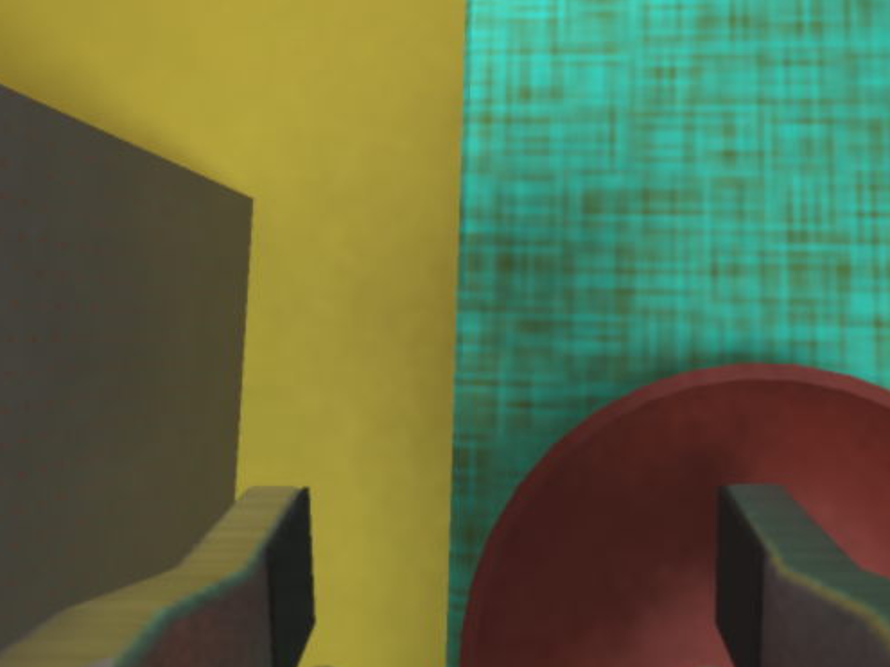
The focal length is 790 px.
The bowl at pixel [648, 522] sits 0.051 m from the gripper's fingertips.
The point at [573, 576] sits 0.044 m from the gripper's fingertips.
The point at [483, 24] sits 0.120 m from the gripper's fingertips.
